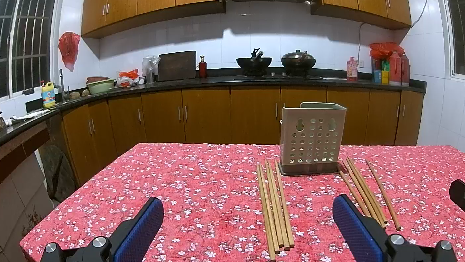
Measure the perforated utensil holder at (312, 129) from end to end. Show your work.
Physical span ~ 15.5 cm
Opposite edges: (312, 173), (313, 102)
Span in the image = sqrt((313 - 312)**2 + (173 - 102)**2) = 71 px
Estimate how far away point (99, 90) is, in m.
1.686
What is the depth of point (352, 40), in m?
1.849
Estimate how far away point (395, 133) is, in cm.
158.8
